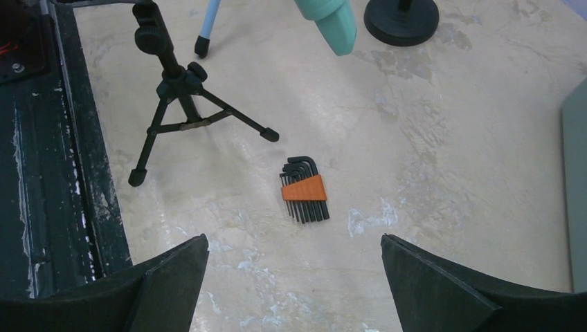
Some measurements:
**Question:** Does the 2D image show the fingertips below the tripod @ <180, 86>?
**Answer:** Yep.

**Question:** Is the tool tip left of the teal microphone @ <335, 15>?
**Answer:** yep

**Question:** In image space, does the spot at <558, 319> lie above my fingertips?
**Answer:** Nope.

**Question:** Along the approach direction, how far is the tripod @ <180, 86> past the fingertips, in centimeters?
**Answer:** About 18.2 cm.

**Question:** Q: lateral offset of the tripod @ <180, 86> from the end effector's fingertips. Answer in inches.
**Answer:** Something like 4.3 in left.

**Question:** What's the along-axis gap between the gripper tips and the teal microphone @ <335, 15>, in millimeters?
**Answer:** 115 mm in the pointing direction.

